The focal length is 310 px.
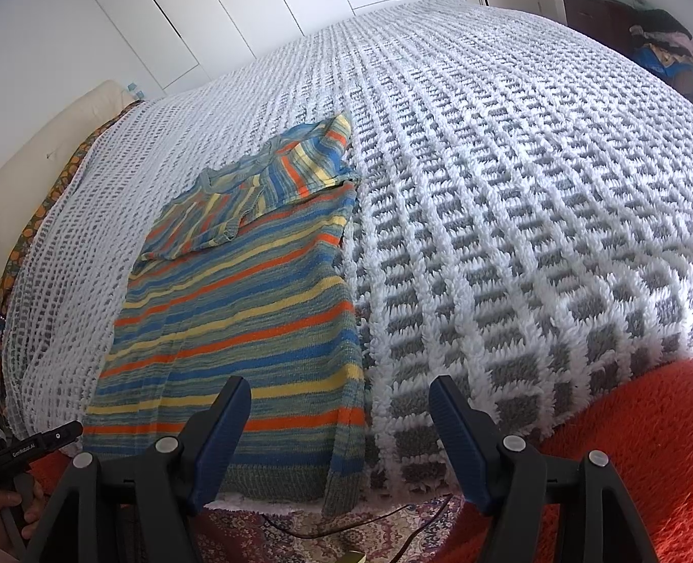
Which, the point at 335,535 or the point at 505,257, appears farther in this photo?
the point at 335,535

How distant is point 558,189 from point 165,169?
865mm

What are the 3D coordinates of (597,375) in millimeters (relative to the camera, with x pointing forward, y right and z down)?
(124, 136, 48)

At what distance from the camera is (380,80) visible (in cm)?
49.3

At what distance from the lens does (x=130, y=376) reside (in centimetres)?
28.4

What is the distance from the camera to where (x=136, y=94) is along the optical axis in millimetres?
1528

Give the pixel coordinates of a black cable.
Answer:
[333, 531]

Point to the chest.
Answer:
(597, 22)

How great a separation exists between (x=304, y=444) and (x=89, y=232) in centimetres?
88.5

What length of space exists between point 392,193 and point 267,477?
265 millimetres

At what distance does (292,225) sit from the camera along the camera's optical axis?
32.2 cm

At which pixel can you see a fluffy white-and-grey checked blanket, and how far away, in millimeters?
(537, 203), 225 millimeters

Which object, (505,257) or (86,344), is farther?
(86,344)

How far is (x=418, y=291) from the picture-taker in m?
0.214

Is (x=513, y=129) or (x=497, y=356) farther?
(x=513, y=129)

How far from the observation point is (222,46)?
1673mm

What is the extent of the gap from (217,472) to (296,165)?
1.286 ft

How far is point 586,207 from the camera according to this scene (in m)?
0.201

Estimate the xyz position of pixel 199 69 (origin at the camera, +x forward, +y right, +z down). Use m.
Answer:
(1.790, -1.088, -1.622)

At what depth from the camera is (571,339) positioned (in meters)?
0.135
